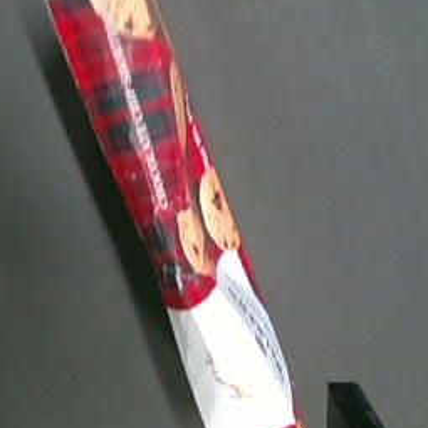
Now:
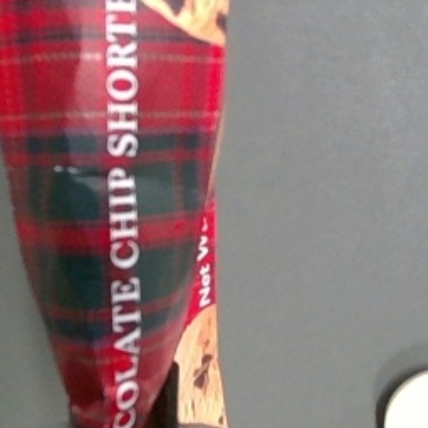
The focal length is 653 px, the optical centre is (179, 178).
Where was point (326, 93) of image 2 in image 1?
[327, 82]
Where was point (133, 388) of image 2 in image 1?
moved
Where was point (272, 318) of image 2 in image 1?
[323, 335]
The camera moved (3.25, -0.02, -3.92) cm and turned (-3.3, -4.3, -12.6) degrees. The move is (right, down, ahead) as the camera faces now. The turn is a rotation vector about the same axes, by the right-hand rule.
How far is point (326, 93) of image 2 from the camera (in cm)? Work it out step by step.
Match in image 1: (327, 82)
Lens distortion: small
Corrected for the turn = (327, 82) rotated by (3.3, 4.3, 12.6) degrees = (403, 82)
Shift in x = 403 - 326 = 77 px
Pixels from centre = 403 - 179 = 224 px
Depth = (focal length * move right - pixels from centre * move ahead) / shift = (653 * 3.25 - 224 * (-3.92)) / 77 = (2122.25 - (-878.08)) / 77 = 3000.33 / 77 = 39.0 cm
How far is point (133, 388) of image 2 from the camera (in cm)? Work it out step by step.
Match in image 1: it moved, so can't triangulate
Estimated depth: about 10.8 cm
